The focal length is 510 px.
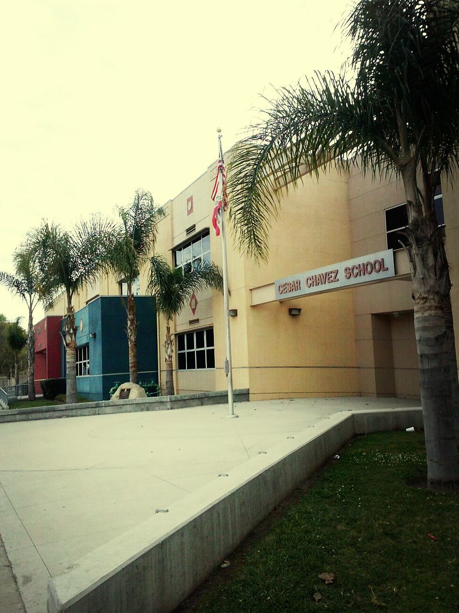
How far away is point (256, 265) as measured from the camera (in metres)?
17.5

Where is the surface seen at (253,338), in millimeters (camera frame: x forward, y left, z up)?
(17203, -821, -1097)

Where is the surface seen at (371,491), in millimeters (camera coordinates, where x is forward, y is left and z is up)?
(5848, -1644, -2136)

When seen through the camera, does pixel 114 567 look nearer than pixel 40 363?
Yes

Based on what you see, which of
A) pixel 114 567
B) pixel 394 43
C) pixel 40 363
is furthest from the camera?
pixel 40 363

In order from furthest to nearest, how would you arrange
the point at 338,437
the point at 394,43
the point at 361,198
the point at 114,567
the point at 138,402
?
the point at 361,198, the point at 138,402, the point at 338,437, the point at 394,43, the point at 114,567

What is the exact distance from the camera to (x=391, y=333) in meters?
18.2

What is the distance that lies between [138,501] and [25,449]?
4.76 m

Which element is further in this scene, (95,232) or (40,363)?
(40,363)

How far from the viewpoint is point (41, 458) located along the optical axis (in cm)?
861

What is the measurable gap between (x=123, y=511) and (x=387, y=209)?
48.2 feet

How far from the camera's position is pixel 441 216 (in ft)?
48.4

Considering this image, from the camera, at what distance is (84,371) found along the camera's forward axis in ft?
94.3

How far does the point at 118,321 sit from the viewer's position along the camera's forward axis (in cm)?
2444

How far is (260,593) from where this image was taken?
3758mm

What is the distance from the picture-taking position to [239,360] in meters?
17.5

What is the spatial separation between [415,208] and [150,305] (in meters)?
19.7

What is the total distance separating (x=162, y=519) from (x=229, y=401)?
28.4 feet

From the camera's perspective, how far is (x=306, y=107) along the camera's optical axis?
7.11 meters

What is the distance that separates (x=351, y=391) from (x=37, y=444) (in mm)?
11967

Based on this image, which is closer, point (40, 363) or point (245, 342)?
point (245, 342)

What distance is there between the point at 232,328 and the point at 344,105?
11.9m

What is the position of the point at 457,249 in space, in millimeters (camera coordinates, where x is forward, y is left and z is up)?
(12812, -5782, 1435)
